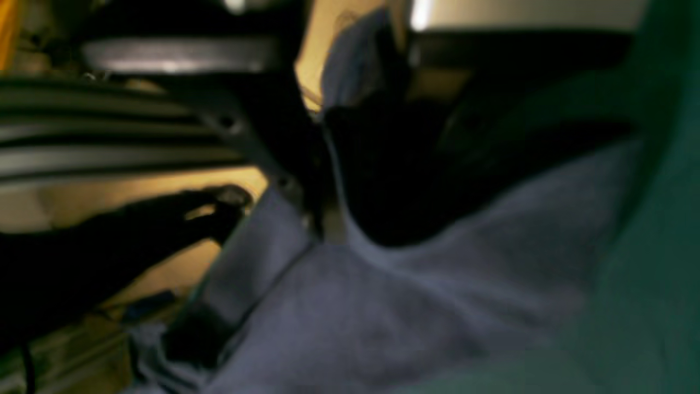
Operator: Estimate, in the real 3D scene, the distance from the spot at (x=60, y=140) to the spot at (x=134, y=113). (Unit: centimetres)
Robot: approximately 5.8 cm
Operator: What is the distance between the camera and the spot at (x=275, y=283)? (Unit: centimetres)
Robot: approximately 27.8 cm
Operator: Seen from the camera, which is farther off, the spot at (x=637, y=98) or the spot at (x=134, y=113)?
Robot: the spot at (x=134, y=113)
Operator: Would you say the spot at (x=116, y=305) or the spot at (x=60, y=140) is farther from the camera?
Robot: the spot at (x=116, y=305)
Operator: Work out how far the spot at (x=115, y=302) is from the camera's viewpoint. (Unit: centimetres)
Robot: approximately 91.0 cm
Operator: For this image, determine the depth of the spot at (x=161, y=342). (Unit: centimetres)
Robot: approximately 31.8 cm
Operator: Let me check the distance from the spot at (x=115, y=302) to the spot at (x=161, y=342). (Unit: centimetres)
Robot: approximately 80.3 cm
